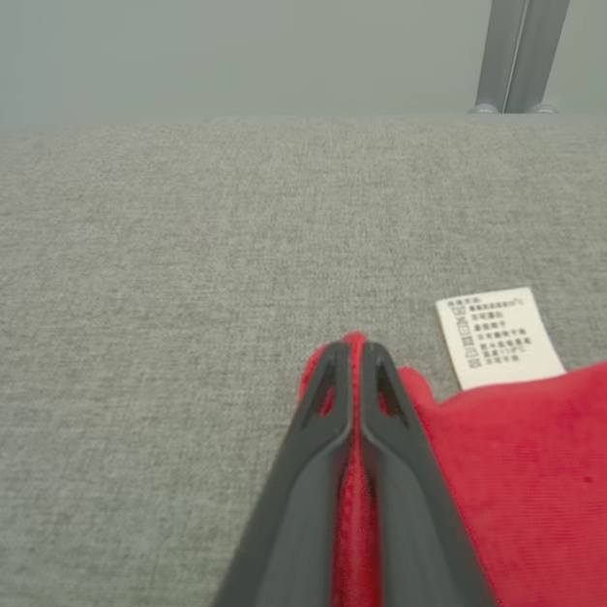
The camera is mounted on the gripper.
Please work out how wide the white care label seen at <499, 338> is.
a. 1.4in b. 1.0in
b.
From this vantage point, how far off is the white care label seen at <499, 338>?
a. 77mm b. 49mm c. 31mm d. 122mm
d.
